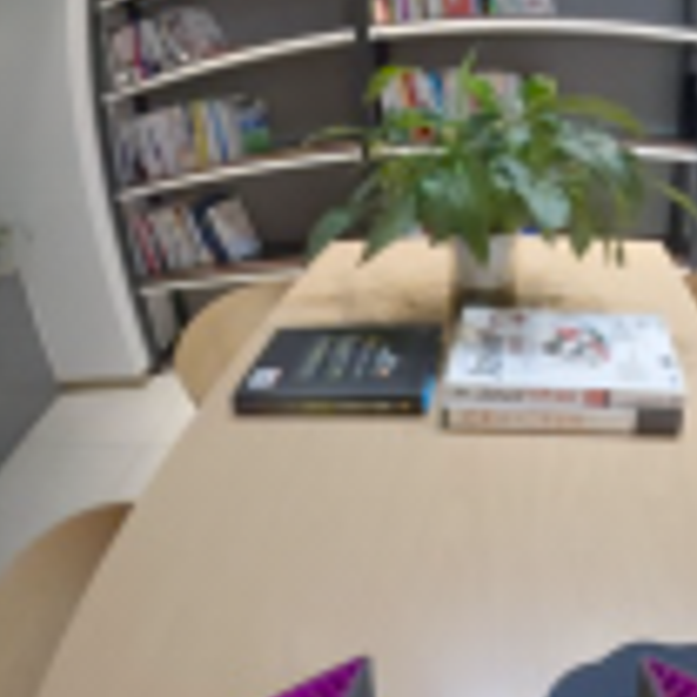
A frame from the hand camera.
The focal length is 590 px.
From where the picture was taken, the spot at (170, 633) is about 458 millimeters away.
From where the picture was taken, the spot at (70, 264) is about 2364 millimeters away.
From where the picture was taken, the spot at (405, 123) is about 739 millimeters away.
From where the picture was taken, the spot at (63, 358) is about 2654 millimeters away.
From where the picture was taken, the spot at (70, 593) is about 635 millimeters away.
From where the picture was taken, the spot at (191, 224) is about 2352 millimeters away.
